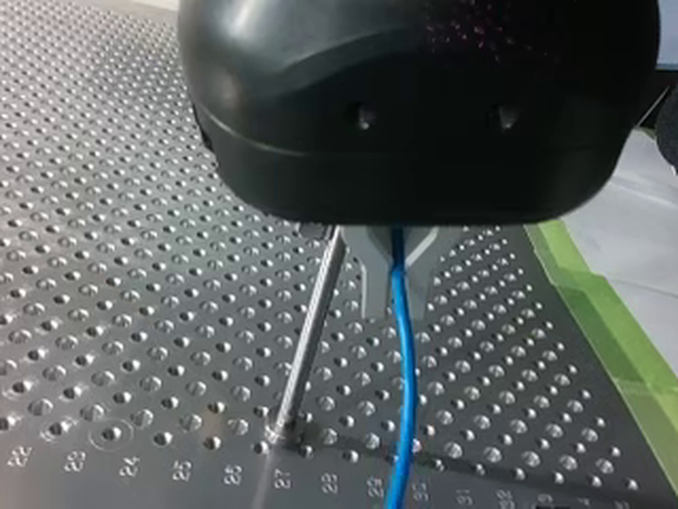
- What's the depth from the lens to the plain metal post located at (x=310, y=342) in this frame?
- Approximately 9.9 in
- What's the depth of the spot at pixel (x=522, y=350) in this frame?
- Approximately 14.9 in
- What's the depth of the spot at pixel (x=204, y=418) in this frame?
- Approximately 10.9 in
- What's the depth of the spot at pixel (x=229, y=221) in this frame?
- Approximately 16.4 in
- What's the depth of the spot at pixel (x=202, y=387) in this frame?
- Approximately 11.6 in
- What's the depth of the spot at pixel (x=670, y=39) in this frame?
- Approximately 36.0 in
